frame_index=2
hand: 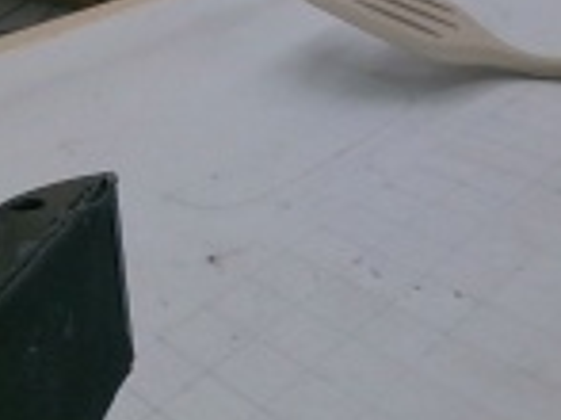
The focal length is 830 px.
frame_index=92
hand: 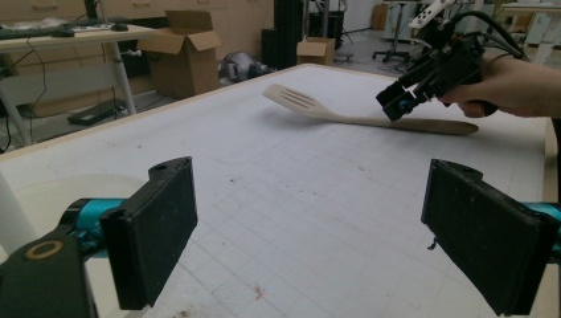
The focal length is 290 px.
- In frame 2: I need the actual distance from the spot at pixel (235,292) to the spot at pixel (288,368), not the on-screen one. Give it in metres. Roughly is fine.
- 0.04 meters.
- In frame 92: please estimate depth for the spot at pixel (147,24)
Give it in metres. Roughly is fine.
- 2.39 meters.
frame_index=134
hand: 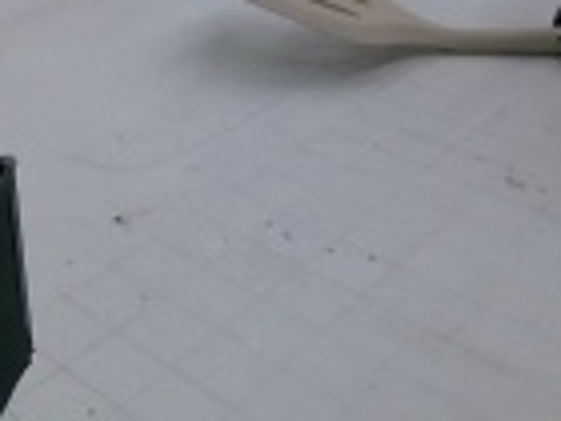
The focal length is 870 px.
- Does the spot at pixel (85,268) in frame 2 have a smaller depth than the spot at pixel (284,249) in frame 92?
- Yes.
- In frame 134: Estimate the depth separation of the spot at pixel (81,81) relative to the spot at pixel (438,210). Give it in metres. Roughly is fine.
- 0.08 meters.
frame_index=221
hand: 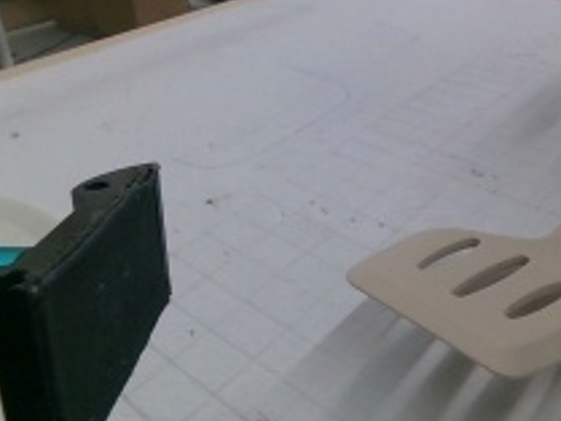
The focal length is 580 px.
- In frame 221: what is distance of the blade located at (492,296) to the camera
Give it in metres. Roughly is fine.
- 0.19 meters.
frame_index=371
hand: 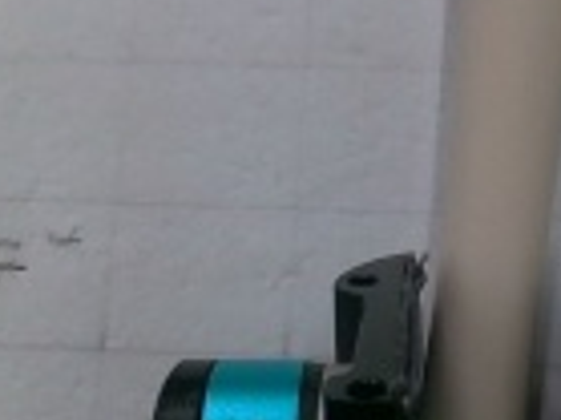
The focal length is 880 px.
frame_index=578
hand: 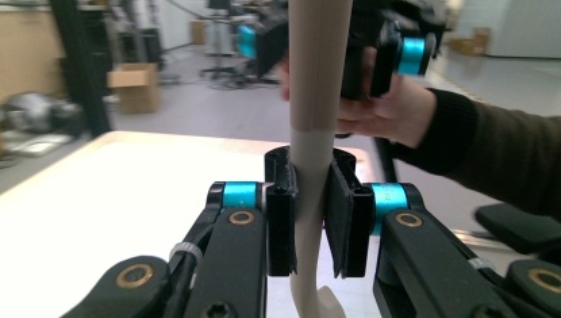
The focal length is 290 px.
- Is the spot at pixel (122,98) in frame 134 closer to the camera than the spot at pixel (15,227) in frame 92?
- No.
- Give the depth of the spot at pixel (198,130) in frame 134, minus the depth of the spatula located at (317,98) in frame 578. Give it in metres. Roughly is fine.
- 0.28 meters.
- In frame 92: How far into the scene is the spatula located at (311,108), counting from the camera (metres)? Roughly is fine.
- 0.43 meters.
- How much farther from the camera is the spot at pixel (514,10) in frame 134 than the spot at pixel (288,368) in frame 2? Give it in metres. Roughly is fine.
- 0.22 meters.
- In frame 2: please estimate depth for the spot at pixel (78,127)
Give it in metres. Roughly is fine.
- 0.40 meters.
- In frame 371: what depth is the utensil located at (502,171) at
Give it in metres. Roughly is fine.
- 0.10 meters.
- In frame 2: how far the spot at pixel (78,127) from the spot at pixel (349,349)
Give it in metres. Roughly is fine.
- 0.20 meters.
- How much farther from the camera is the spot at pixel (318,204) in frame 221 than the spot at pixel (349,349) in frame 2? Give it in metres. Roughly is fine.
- 0.04 meters.
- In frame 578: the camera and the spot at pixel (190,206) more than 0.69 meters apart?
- No.
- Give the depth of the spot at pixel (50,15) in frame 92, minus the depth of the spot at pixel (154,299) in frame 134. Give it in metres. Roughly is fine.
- 1.54 meters.
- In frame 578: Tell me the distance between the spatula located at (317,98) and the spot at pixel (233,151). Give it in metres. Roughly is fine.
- 0.50 meters.
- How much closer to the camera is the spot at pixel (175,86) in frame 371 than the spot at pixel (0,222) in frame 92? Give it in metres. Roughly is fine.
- 0.06 meters.
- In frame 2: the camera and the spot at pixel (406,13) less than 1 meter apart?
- Yes.
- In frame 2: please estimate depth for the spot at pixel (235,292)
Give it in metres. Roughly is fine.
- 0.29 meters.
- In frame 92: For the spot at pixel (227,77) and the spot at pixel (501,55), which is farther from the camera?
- The spot at pixel (227,77).
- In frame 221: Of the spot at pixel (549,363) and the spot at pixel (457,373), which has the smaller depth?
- The spot at pixel (549,363).
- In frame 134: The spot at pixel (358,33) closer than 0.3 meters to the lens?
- No.
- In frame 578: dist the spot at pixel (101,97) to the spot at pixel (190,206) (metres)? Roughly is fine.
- 1.10 meters.
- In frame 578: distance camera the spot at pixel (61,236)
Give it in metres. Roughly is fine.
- 0.36 meters.
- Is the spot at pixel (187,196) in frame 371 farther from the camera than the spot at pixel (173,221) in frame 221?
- No.
